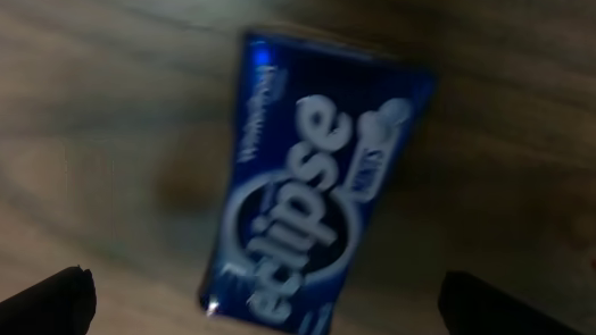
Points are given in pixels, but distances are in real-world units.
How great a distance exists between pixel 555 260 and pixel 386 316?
0.052 metres

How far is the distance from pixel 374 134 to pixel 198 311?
92 millimetres

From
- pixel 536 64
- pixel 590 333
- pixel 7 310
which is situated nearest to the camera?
pixel 7 310

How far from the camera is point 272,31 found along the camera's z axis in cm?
9.1

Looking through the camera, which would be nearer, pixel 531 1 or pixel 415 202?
pixel 531 1

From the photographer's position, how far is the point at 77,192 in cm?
11.2

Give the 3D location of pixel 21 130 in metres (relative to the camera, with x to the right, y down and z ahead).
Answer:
(-0.083, -0.011, 0.105)

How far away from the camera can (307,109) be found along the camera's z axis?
0.254 feet

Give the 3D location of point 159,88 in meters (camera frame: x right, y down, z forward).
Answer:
(-0.037, -0.022, 0.098)

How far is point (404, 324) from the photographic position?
4.94 inches

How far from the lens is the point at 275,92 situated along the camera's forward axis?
0.076 metres

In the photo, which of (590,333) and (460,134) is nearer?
(460,134)

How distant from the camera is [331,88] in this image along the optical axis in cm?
7.6

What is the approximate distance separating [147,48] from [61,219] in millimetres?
66

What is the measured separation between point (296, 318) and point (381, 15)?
7.9 cm

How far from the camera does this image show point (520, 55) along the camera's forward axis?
0.296 feet

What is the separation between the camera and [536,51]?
90mm
